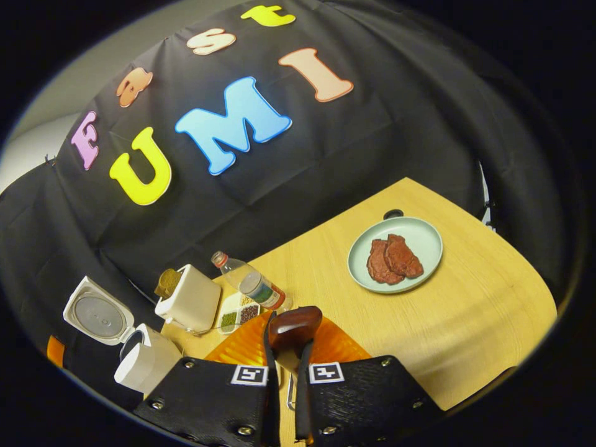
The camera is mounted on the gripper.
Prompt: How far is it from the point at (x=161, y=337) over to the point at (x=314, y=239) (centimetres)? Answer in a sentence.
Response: The point at (x=314, y=239) lies at a distance from the point at (x=161, y=337) of about 61.8cm.

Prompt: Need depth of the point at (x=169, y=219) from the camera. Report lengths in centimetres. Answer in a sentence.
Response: Along the camera's viewing axis, the point at (x=169, y=219) is 71.7cm out.

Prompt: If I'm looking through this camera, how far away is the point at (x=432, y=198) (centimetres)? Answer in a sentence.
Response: The point at (x=432, y=198) is at a depth of 43.7cm.

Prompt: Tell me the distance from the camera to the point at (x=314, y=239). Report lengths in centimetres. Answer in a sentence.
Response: Along the camera's viewing axis, the point at (x=314, y=239) is 61.1cm out.

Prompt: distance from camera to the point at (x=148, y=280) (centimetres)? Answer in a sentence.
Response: The camera is separated from the point at (x=148, y=280) by 79.0cm.

